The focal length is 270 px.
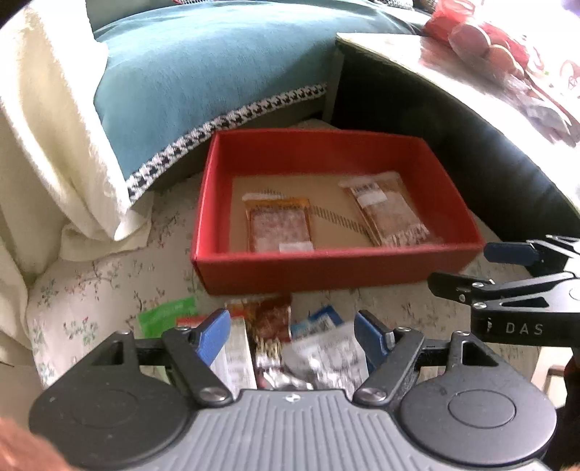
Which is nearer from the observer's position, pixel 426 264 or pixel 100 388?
pixel 100 388

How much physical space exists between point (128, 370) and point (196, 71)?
0.290 metres

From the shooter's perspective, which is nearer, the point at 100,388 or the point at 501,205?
the point at 100,388

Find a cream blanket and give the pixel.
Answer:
(47,145)

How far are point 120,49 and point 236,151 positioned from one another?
0.258 m

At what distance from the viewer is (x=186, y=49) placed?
0.750ft

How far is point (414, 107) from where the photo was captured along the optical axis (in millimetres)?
315

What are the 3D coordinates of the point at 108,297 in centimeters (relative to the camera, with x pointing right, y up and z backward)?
(-19.5, -5.1, -23.7)

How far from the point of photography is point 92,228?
220 mm

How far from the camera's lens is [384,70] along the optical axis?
30.5cm

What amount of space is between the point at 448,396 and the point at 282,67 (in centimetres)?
37.2

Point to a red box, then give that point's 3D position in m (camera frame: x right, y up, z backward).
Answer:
(326, 275), at (0.031, -0.022, -0.238)

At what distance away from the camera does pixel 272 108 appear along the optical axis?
332mm

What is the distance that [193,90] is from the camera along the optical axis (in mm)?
237

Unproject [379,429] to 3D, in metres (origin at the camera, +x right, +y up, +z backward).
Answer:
(0.019, -0.039, -0.047)

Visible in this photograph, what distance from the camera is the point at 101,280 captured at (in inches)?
9.68

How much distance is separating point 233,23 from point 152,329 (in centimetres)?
41.7

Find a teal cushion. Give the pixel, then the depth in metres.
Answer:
[203,83], 0.241 metres

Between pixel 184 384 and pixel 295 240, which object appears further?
pixel 295 240

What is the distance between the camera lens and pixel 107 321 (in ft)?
0.734
